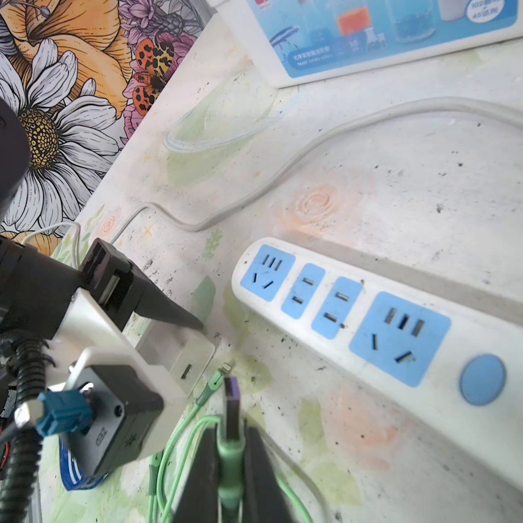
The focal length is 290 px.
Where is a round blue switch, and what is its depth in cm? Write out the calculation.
Pixel: (484, 373)
Opposite edges: (464, 398), (501, 361)
Apparent size = sqrt((501 - 464)**2 + (398 - 361)**2) = 52 px
Physical size ~ 2.0 cm
Depth = focal length * physical size / apparent size = 290 * 2.0 / 52 = 11.2 cm
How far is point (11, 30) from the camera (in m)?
0.51
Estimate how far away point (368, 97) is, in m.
0.26
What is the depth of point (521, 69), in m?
0.19
